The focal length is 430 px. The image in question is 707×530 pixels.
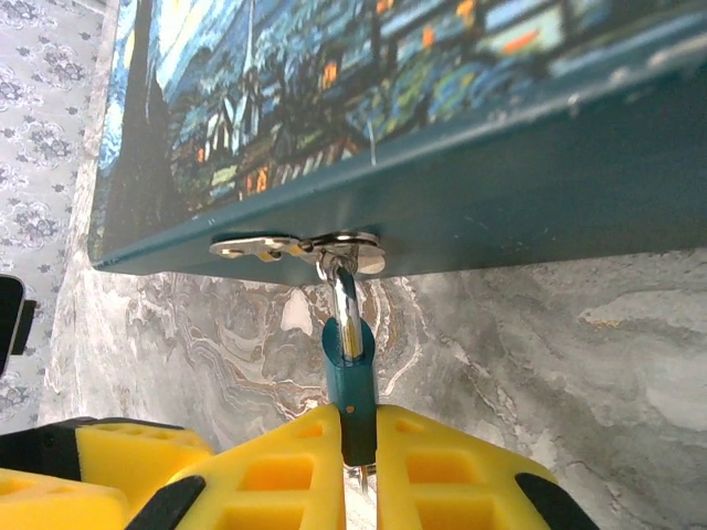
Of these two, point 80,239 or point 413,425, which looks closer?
point 413,425

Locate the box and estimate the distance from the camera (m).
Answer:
[442, 66], 0.044 m

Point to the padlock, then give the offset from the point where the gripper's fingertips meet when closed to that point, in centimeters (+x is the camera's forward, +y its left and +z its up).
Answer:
(351,375), offset (-0.9, 0.2, 1.4)

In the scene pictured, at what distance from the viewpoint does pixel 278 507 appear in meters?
0.058

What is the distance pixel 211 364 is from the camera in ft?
0.734

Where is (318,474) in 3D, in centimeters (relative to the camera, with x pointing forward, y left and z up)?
(6.5, 0.5, -3.1)

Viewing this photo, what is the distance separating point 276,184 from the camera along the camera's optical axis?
0.063 meters

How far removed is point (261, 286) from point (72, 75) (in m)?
0.632

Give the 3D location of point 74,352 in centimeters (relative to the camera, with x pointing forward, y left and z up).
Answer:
(44.9, 29.5, -9.2)

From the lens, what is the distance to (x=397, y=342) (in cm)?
13.6

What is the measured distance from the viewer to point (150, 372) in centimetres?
28.4

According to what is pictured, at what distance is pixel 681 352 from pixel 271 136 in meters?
0.087

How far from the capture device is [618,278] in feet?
0.306

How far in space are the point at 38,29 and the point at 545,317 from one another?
77.4 cm

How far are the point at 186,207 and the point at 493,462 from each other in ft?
0.234

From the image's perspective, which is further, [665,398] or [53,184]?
[53,184]

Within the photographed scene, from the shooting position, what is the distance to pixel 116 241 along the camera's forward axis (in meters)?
0.116

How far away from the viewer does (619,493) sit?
8.8cm

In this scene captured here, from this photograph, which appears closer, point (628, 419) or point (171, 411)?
point (628, 419)
